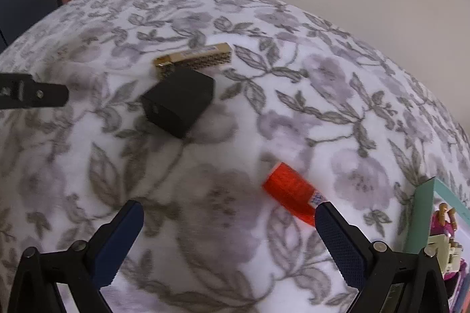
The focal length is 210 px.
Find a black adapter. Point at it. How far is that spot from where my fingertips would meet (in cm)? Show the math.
Where the fingertips would meet: pixel (229, 198), depth ~ 12.9 cm
Black adapter: pixel (178, 102), depth ~ 14.8 cm
Forward = object depth - fingertip depth = 14.8 - 12.9 = 1.9 cm
Right of the fingertips ~ -3.7 cm
Down from the fingertips ~ -6.6 cm
Straight-line distance = sqrt(forward**2 + right**2 + down**2) = sqrt(1.9**2 + (-3.7)**2 + (-6.6)**2) = 7.8 cm
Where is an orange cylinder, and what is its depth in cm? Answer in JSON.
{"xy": [291, 190], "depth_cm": 12.8}
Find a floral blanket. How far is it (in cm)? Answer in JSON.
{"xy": [291, 93], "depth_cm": 19.9}
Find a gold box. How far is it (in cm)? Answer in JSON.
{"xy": [197, 58], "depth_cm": 19.6}
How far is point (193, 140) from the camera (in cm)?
16.5
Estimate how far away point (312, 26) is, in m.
0.29
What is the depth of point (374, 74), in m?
0.24
